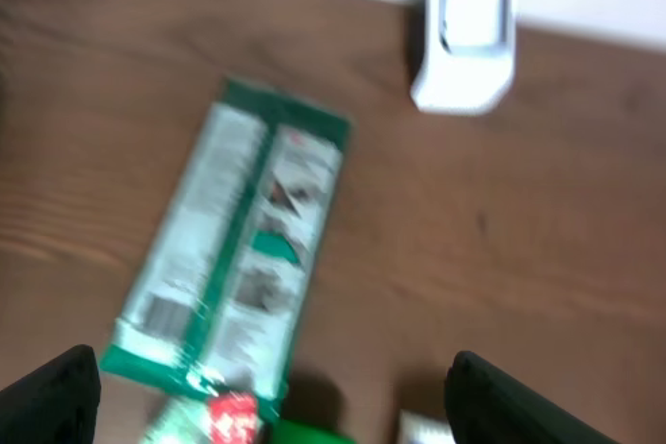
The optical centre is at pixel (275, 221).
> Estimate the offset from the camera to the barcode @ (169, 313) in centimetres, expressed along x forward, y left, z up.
(34.8, 8.4, -7.4)
